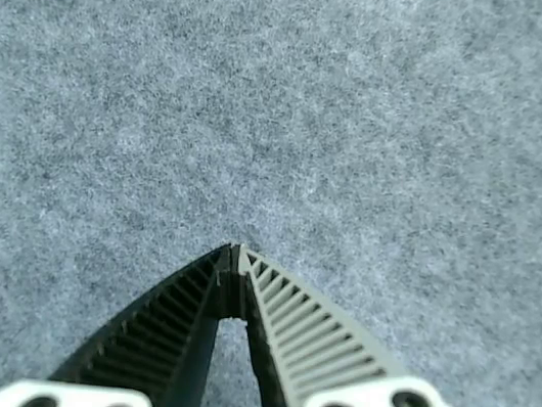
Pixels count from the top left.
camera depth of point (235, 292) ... 11.7 centimetres
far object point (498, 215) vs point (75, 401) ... point (498, 215)
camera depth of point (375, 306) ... 13.2 centimetres
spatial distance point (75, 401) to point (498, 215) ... 11.7 centimetres
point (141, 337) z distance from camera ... 9.1 centimetres
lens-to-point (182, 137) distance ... 13.4 centimetres
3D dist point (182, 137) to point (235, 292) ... 4.8 centimetres
